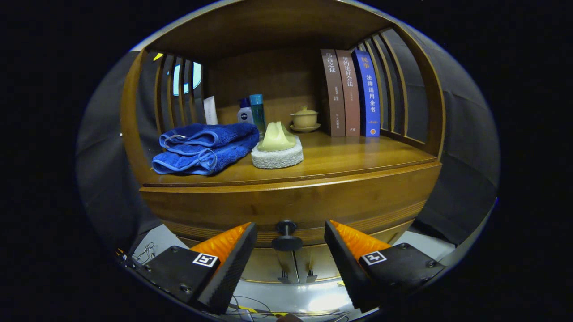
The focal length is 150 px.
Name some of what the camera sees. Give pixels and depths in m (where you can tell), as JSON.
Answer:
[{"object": "white sponge", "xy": [277, 156], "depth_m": 0.181}, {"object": "folded blue towel", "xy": [203, 147], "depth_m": 0.200}, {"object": "saucer", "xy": [305, 129], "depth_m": 0.380}, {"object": "countertop", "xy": [358, 156], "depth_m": 0.197}, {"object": "dark round knob", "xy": [286, 235]}]

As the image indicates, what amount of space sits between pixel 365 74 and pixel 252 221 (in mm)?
391

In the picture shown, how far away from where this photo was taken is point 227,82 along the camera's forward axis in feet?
1.259

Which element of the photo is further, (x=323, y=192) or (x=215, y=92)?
(x=215, y=92)

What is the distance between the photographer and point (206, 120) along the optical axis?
375 millimetres

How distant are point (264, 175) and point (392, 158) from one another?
0.183m

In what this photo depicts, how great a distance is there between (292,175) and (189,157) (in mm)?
160

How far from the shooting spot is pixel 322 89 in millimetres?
331

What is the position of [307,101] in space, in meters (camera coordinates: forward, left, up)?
(0.426, -0.058, 0.243)

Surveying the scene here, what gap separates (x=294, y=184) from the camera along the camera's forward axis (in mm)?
150

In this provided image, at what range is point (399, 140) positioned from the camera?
0.839 ft

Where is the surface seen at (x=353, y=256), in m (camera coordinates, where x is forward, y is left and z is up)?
(0.074, -0.043, -0.069)

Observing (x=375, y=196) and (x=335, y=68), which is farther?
(x=335, y=68)

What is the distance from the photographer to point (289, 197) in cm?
14.7

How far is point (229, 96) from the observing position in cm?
41.0

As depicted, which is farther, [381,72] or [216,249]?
[381,72]

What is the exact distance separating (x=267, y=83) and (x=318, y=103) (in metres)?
0.184

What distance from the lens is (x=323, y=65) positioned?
245 millimetres
